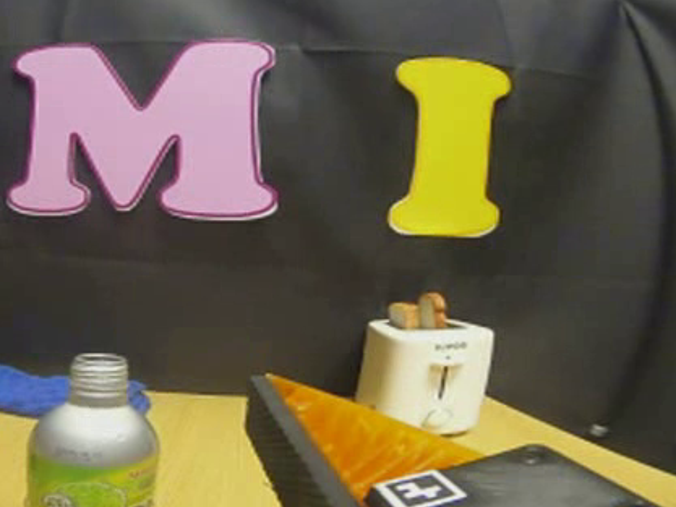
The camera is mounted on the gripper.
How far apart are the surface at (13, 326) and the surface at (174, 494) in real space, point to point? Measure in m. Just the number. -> 0.388
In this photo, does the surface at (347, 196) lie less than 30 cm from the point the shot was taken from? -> no
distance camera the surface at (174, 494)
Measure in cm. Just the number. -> 36.0
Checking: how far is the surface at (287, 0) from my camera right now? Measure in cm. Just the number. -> 59.7
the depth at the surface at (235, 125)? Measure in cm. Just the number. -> 59.3
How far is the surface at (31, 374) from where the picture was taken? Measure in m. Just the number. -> 0.574
